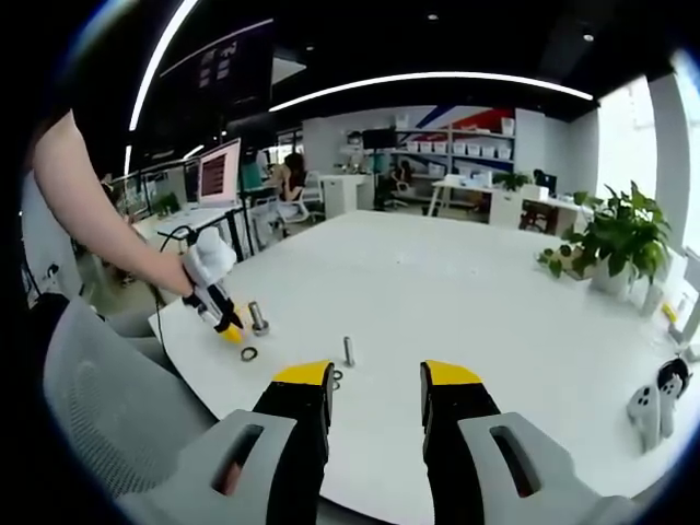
What's the depth of pixel (267, 289) in this frame (m)?
0.55 metres
What's the depth of pixel (306, 247) in this frame (m)?
0.81 metres
What's the depth of pixel (365, 217) in this frame (m)?
1.19 metres
What's the depth of pixel (266, 226) in this frame (m)?
2.49 metres
